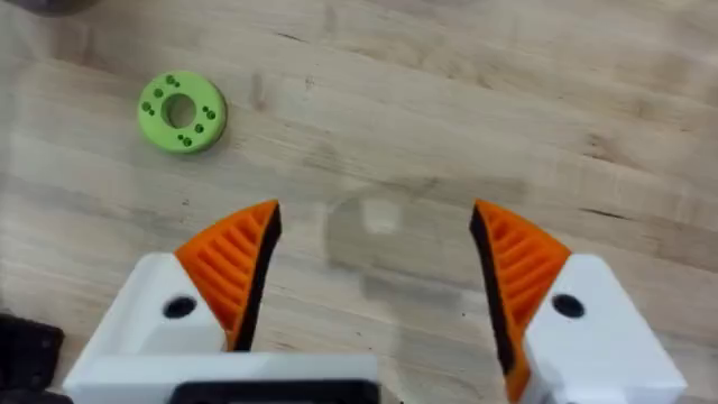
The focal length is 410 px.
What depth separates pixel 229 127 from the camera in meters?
0.464

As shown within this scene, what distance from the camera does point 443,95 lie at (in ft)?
1.531

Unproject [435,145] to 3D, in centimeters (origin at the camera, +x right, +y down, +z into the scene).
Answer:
(8.2, -5.8, 46.7)

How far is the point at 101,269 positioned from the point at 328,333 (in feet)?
0.876

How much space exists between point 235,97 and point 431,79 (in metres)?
0.223

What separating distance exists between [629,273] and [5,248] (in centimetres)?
71.2

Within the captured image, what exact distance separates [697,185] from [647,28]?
189mm

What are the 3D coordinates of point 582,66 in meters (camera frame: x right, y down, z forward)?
(0.250, -0.148, 0.468)

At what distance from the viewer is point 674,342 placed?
0.472m

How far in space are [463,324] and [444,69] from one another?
0.293m

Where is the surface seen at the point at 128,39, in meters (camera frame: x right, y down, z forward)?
(-0.266, -0.177, 0.463)

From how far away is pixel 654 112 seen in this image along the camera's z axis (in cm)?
47.0

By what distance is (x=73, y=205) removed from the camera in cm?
46.3

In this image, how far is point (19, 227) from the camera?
0.463 m

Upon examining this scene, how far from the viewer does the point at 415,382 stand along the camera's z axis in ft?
1.536

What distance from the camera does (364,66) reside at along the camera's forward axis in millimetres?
465

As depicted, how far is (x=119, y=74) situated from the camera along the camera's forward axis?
1.518 feet

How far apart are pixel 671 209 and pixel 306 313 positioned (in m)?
0.435
